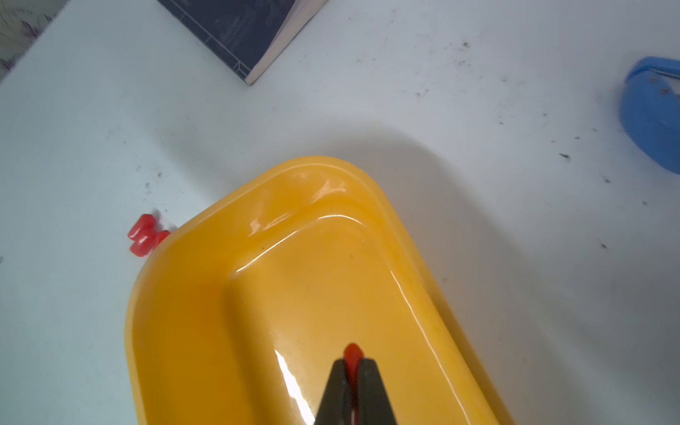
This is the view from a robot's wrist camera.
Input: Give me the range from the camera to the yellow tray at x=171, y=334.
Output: 18.1 cm
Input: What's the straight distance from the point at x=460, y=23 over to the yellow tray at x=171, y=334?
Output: 29.9 cm
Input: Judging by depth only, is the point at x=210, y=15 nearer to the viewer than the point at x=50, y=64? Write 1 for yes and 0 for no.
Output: 1
